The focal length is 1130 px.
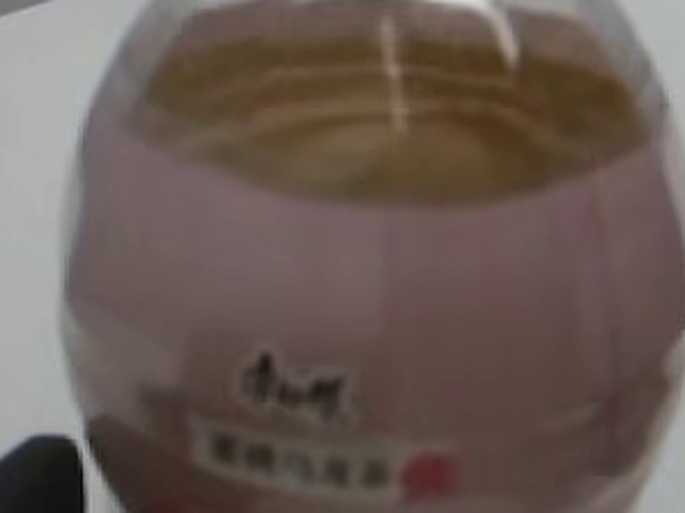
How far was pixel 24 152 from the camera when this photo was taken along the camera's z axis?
1.398 ft

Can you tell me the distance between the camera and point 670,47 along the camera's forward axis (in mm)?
528

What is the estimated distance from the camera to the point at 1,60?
492mm

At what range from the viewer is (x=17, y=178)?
41.2 centimetres

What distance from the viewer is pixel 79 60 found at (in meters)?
0.50

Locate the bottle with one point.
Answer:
(389, 357)

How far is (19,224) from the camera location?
386mm
